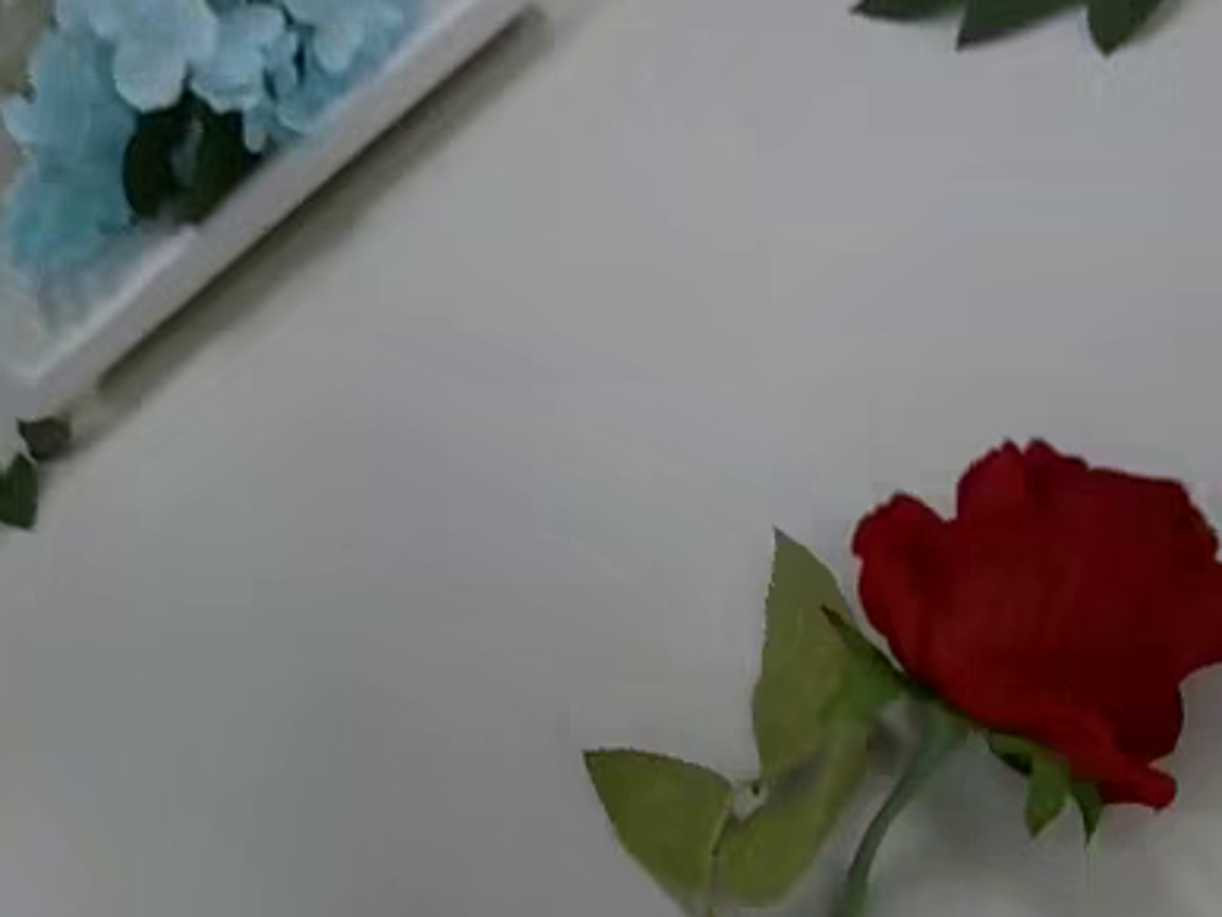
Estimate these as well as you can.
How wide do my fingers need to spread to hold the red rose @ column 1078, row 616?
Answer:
~7.8 cm
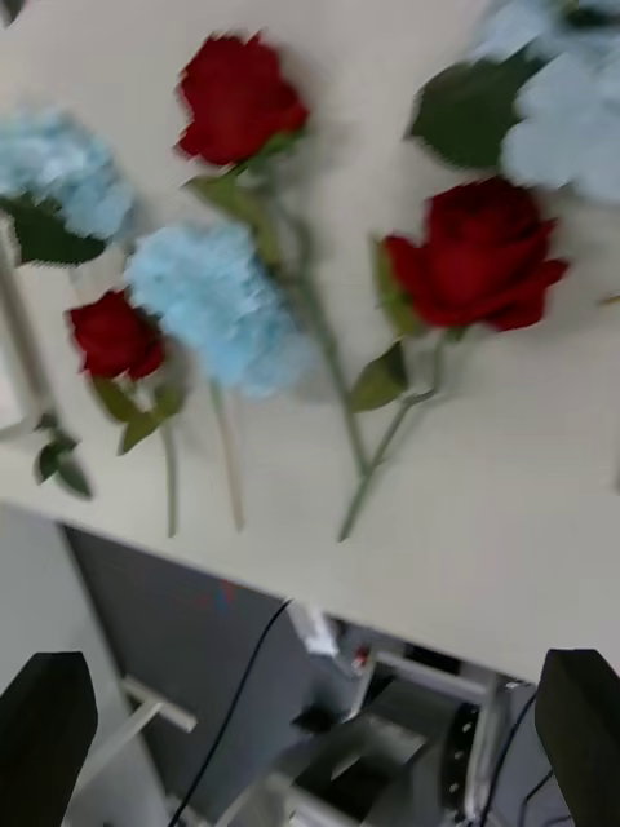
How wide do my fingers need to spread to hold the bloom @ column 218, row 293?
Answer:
~7.8 cm
